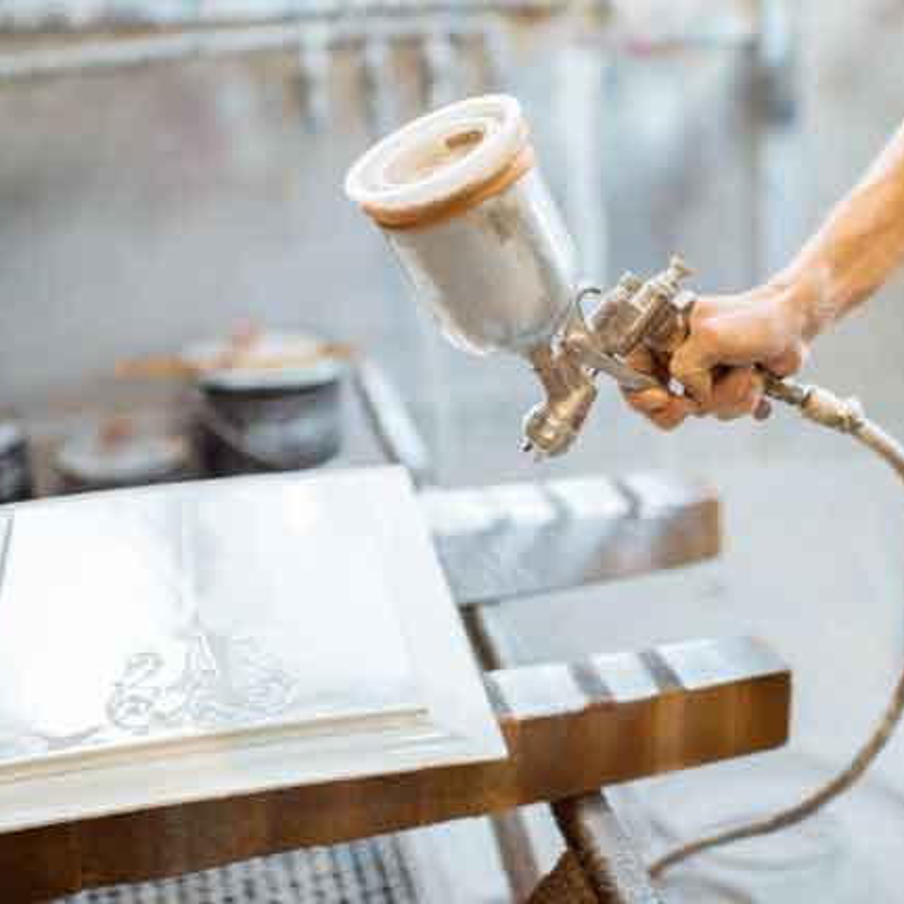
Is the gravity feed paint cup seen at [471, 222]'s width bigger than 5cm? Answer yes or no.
Yes.
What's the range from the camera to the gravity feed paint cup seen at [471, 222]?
The gravity feed paint cup seen at [471, 222] is at a depth of 122.0cm.
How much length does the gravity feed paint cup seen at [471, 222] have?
Measured along its longest side, the gravity feed paint cup seen at [471, 222] is about 14.3cm.
